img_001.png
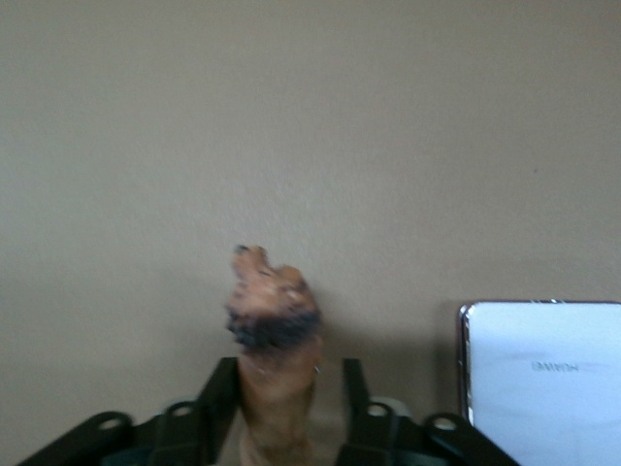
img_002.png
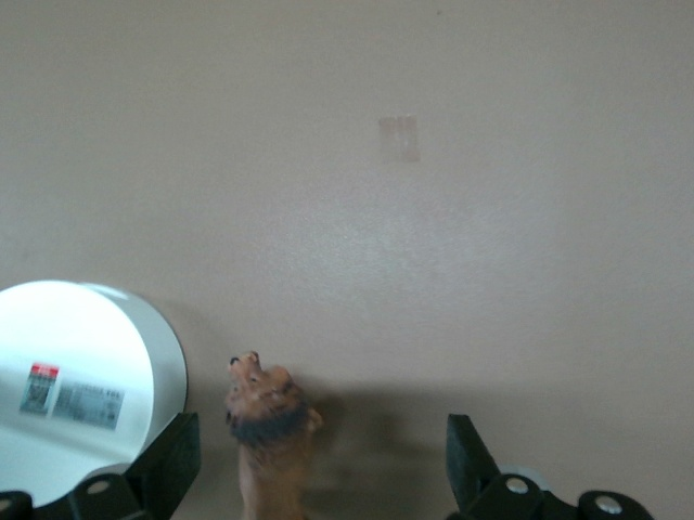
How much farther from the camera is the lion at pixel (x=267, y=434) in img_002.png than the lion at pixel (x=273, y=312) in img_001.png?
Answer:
5.4cm
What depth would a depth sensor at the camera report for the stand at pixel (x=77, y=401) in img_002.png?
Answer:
21.2cm
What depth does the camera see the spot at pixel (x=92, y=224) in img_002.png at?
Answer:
25.0cm
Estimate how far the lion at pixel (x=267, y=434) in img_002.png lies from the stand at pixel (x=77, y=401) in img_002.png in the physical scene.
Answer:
11.1cm
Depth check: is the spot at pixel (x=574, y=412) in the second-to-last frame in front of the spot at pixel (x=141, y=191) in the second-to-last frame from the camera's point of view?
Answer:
yes
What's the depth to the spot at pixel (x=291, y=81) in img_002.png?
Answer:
25.6cm
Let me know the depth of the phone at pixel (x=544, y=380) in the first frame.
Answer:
16.6cm
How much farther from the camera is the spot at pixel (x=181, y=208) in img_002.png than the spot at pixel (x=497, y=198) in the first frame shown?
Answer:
5.9cm
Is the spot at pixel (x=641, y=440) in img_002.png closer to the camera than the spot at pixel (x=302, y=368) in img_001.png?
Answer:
no
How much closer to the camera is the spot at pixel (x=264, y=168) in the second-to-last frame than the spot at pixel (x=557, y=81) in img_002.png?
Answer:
4.9cm
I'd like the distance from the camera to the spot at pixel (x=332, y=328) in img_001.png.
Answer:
18.6cm
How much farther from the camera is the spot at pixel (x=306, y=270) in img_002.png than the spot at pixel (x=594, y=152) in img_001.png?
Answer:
5.1cm
